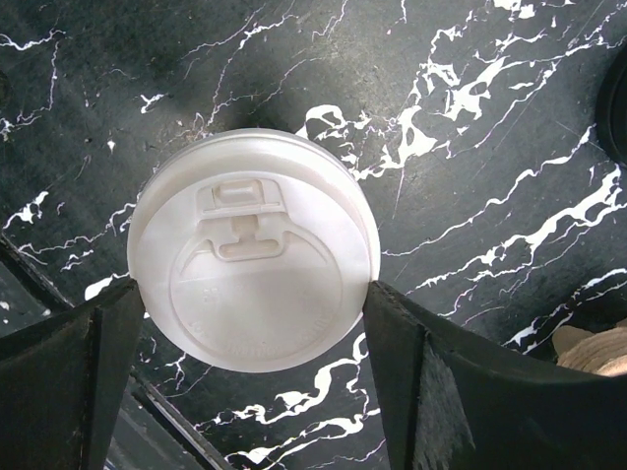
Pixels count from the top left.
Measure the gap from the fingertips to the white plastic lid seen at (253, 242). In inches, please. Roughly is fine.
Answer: About 1 in.
